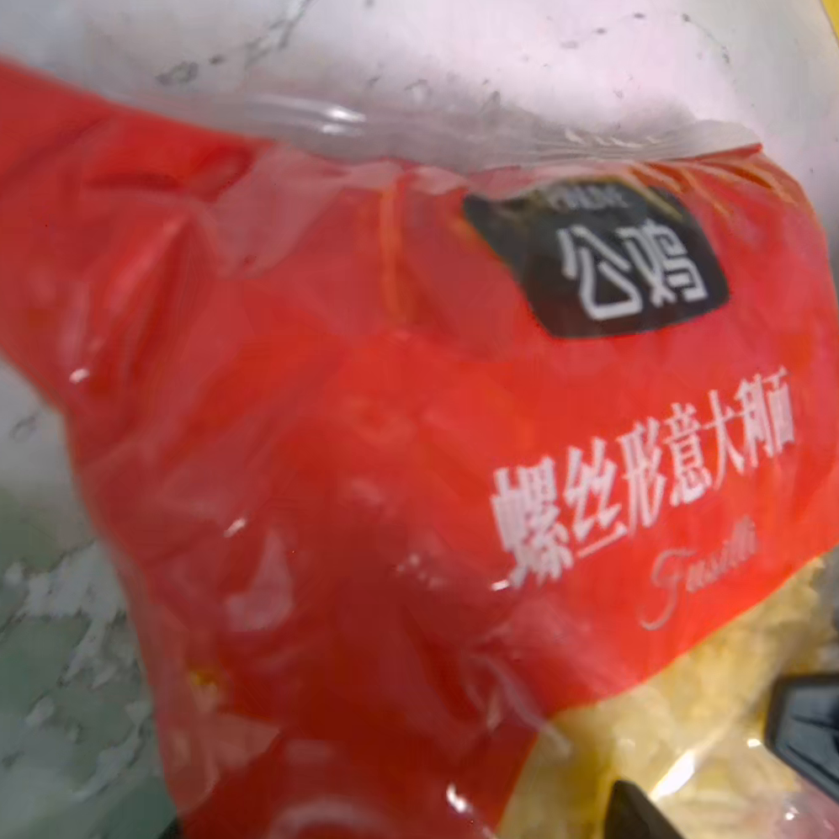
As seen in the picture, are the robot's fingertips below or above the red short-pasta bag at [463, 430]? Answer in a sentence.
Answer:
The robot's fingertips appear below the red short-pasta bag at [463, 430] in the picture.
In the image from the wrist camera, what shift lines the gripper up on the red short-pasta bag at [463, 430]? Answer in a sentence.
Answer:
Shift 7mm to the right and 62mm up.
